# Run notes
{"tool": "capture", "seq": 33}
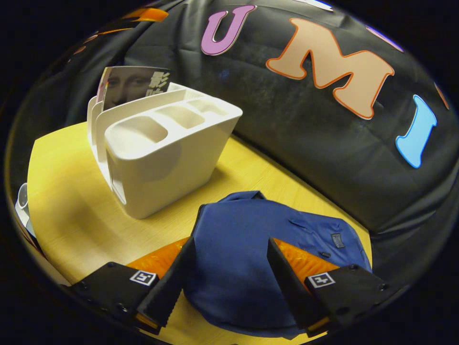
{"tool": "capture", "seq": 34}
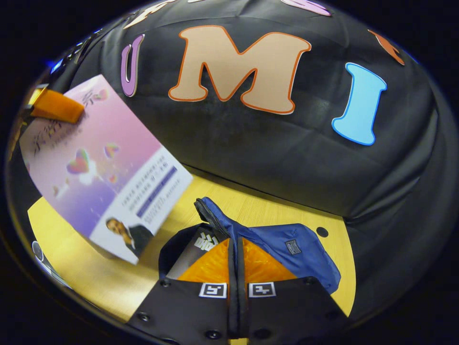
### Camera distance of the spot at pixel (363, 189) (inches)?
15.8

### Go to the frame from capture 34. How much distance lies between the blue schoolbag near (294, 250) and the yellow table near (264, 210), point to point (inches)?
8.6

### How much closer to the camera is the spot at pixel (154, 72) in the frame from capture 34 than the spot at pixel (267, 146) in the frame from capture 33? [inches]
7.3

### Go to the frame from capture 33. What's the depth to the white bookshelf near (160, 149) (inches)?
6.1

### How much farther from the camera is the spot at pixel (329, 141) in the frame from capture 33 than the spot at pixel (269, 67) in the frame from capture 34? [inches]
4.2

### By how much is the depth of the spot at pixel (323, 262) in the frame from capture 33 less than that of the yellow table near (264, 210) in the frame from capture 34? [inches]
17.1

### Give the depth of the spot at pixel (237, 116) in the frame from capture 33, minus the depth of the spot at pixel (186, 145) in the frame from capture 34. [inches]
-11.2

